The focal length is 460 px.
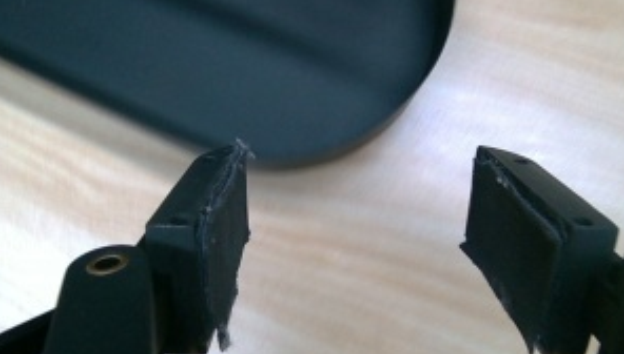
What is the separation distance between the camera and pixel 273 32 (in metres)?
0.205

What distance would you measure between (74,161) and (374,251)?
13.4 cm

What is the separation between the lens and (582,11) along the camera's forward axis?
0.208 meters

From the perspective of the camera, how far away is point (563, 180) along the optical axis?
0.638 feet

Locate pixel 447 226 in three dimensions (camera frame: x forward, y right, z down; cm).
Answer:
(19.2, 5.7, 2.1)

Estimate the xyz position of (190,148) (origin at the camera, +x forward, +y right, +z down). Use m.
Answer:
(0.198, -0.052, -0.012)

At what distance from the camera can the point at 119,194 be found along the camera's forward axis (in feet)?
0.644

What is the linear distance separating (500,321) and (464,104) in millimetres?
93

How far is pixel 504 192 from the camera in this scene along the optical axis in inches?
3.32

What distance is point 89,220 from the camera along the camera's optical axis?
0.639 feet

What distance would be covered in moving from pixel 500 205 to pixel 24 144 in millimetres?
198

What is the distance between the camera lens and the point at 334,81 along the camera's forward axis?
0.201m

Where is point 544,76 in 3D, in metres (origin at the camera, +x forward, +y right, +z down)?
(0.203, 0.105, -0.045)

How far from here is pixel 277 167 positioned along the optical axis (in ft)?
0.646

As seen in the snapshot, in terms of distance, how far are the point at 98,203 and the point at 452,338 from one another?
0.157m

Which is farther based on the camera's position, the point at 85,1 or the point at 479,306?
the point at 85,1

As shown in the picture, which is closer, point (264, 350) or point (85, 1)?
point (264, 350)

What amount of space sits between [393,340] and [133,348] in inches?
5.86

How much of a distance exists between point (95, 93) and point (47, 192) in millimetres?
47

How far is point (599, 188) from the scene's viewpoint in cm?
19.4
